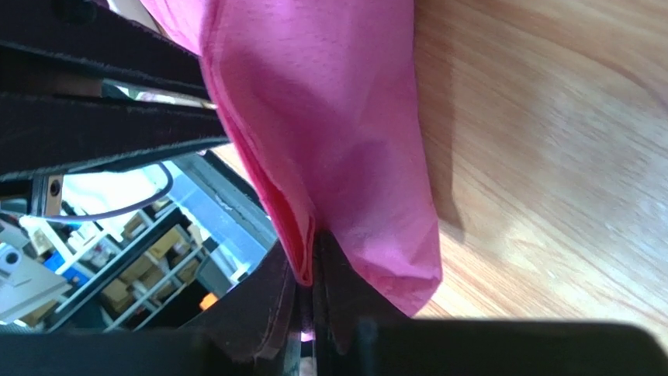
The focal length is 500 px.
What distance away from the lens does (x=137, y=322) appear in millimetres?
4140

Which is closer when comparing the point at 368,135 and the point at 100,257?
the point at 368,135

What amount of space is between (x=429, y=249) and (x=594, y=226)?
5.5cm

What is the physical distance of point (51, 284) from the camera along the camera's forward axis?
1.12 meters

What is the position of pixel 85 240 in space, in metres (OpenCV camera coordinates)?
(-2.069, 0.436, 4.052)

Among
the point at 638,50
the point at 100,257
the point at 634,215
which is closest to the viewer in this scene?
the point at 638,50

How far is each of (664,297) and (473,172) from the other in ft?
0.17

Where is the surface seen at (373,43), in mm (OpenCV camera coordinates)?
(8, -31, 107)

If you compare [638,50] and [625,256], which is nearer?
[638,50]

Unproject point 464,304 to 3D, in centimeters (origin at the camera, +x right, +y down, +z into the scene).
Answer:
(5.7, 5.1, 22.5)

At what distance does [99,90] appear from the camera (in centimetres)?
12.8

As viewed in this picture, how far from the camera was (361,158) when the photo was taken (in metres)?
0.13

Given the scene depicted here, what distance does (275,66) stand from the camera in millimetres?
103

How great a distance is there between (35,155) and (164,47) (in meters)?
0.04

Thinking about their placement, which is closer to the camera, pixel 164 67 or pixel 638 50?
pixel 638 50

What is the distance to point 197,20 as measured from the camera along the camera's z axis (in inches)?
8.07

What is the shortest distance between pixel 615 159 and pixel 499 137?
28mm

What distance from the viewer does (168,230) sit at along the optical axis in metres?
4.39

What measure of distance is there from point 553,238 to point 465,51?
2.35 inches

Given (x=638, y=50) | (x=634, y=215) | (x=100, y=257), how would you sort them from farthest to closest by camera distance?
(x=100, y=257)
(x=634, y=215)
(x=638, y=50)

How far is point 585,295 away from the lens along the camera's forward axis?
14.7 centimetres

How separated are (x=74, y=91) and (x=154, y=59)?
0.84 inches

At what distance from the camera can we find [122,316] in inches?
160.08
